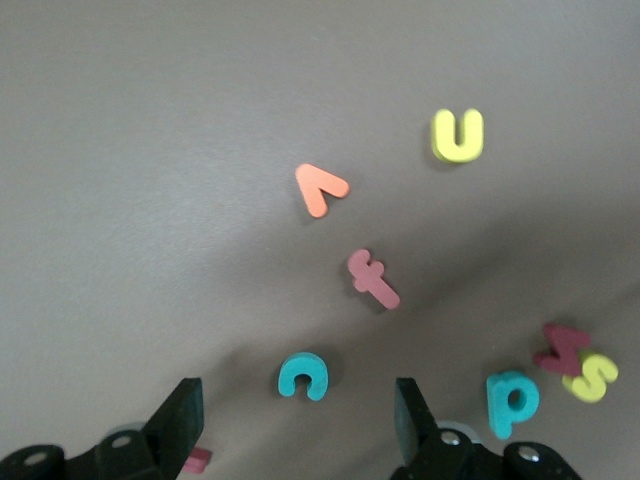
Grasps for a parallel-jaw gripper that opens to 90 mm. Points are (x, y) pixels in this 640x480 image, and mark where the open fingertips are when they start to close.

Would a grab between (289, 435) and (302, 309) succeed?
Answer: Yes

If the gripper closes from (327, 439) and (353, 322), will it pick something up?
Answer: No

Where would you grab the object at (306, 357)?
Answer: [[258, 365], [348, 380]]

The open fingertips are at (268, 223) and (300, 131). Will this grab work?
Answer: No

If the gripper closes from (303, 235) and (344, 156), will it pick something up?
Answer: Yes

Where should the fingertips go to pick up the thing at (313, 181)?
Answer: [[265, 165], [371, 211]]

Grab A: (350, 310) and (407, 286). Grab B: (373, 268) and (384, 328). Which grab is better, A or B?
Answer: A

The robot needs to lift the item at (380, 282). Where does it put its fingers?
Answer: [[334, 229], [407, 330]]

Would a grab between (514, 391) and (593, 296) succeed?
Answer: No

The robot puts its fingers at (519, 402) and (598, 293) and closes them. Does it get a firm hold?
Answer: No

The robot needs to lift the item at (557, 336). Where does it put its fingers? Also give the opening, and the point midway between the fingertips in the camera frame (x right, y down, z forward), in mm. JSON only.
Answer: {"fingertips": [[568, 279], [576, 439]], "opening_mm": 87, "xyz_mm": [132, 62, 203]}

